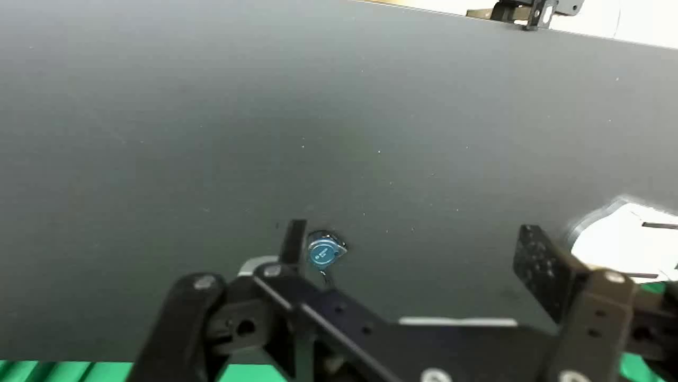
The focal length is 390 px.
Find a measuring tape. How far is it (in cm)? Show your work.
Position in the image: (323, 251)
Edge pixels: (314, 266), (333, 233)
Size in the image = sqrt((333 - 314)^2 + (266 - 233)^2) = 38 px
Real size ≈ 6.6 cm
Depth = focal length * real size / size in the image = 390 * 6.6 / 38 = 67.7 cm
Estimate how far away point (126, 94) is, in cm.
54.8
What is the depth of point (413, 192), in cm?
66.1
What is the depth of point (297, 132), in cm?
59.6
